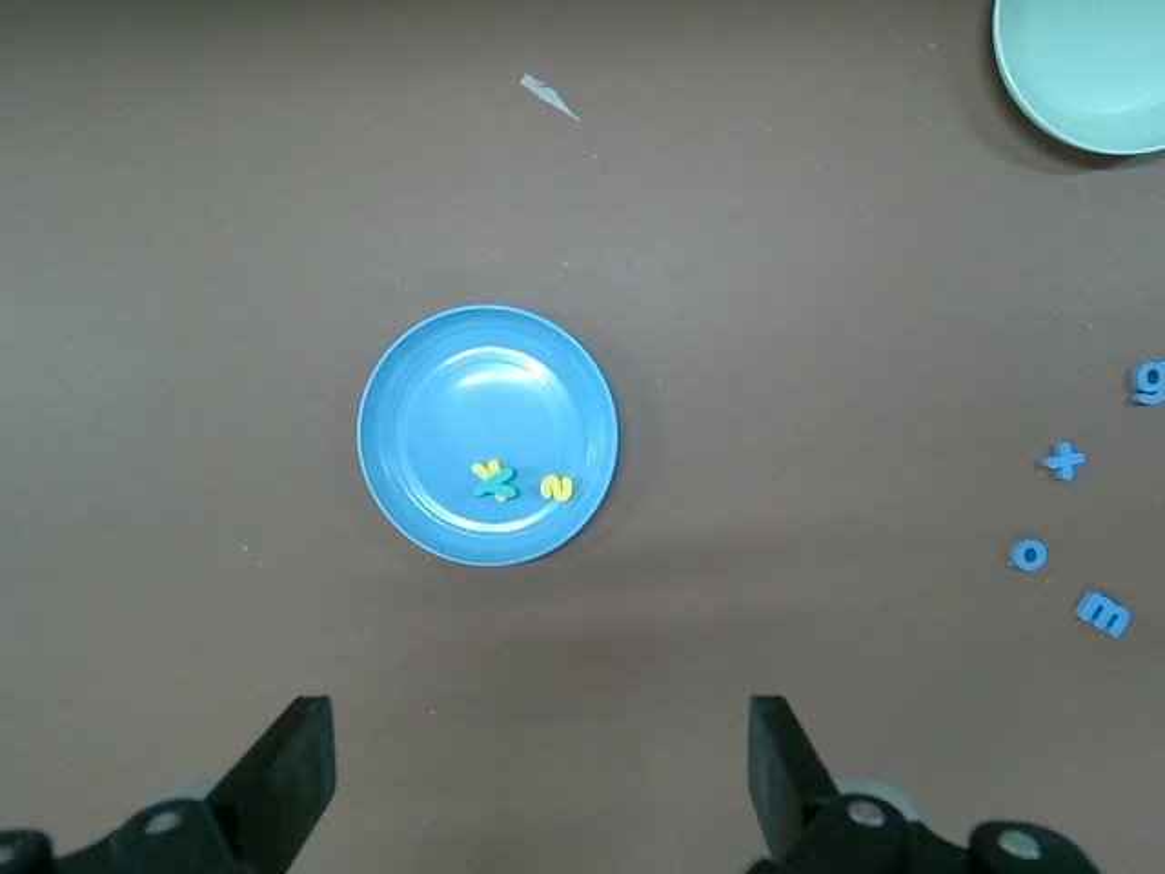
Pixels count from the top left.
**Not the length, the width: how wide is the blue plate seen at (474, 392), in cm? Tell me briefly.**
About 19.7 centimeters.

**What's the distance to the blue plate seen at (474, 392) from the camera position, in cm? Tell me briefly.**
Maybe 54.8 centimeters.

